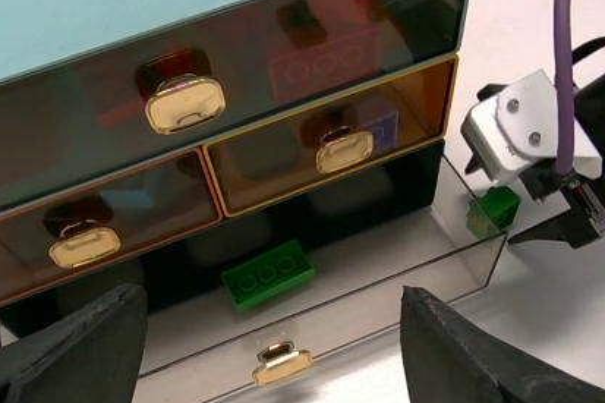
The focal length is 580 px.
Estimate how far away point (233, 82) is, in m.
0.302
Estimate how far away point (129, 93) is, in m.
0.284
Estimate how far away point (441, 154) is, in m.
0.413
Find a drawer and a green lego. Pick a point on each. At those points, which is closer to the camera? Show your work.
Drawer: pixel (19, 254), depth ~ 33.7 cm
Green lego: pixel (267, 276), depth ~ 43.4 cm
Depths: 33.7 < 43.4
Answer: drawer
